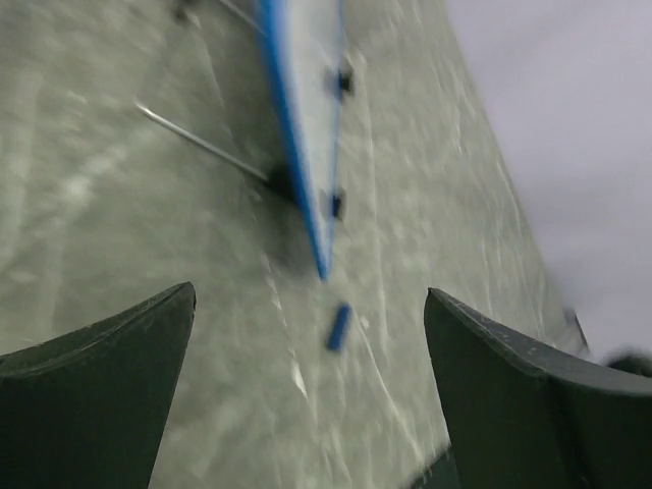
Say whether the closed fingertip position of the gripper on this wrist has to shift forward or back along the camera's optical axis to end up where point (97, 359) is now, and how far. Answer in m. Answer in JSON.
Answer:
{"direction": "back", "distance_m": 0.064}

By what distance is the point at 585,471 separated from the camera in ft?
0.201

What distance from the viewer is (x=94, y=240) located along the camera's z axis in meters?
0.219

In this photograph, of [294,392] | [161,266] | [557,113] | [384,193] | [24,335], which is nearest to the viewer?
[24,335]

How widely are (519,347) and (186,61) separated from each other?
12.07 inches

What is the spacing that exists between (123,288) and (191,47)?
0.652 feet

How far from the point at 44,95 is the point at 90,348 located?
0.680 ft

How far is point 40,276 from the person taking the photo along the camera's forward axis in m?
0.197

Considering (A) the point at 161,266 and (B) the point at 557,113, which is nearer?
(A) the point at 161,266

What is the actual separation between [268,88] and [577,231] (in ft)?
2.040

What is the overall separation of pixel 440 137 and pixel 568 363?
0.537 m

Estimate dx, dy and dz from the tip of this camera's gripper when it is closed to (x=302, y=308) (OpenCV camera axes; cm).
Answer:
(-1.1, 2.9, 15.5)

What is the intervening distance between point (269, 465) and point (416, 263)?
25.4 centimetres

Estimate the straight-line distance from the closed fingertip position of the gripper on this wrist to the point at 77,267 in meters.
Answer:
0.139

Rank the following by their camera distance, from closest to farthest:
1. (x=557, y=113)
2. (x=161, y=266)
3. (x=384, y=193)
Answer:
1. (x=161, y=266)
2. (x=384, y=193)
3. (x=557, y=113)

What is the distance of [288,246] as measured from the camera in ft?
1.030

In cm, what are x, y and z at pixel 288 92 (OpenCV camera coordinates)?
(-1.2, -5.4, 13.8)

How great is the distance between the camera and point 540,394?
6.8cm

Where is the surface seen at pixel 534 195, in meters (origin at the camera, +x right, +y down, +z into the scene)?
(0.394, -0.098, 0.745)

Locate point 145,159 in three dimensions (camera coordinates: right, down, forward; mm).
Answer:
(-115, -56, 254)

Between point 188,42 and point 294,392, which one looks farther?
point 188,42

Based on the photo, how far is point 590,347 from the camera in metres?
0.721

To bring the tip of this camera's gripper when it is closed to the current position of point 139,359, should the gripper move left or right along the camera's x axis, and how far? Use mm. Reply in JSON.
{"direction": "left", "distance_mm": 43}

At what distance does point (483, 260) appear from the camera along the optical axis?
21.36 inches

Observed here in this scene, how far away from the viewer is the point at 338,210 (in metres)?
0.358

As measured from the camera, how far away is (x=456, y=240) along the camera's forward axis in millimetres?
509

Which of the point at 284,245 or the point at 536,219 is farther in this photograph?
the point at 536,219
